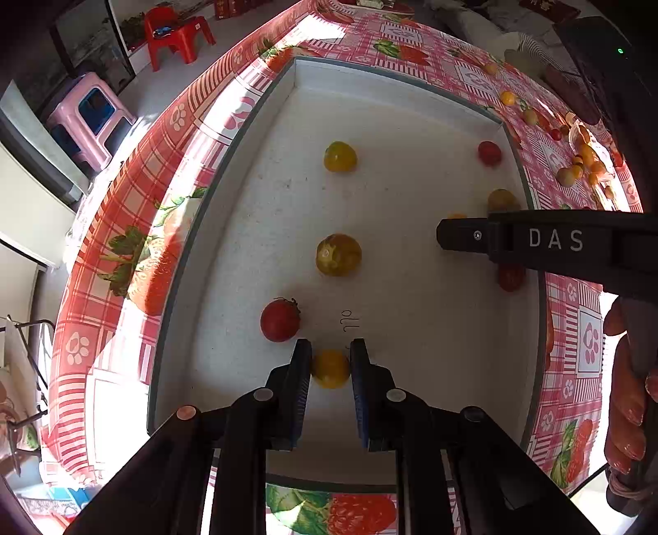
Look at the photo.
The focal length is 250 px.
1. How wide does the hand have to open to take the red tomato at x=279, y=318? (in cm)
roughly 2.0 centimetres
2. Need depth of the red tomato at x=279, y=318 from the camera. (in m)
Roughly 0.118 metres from the viewpoint.
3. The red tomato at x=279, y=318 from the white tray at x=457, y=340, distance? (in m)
Roughly 0.107 metres in a straight line.
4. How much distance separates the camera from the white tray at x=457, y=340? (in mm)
Estimated at 140 millimetres.
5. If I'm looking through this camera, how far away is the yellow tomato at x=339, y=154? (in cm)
14.6 centimetres from the camera.
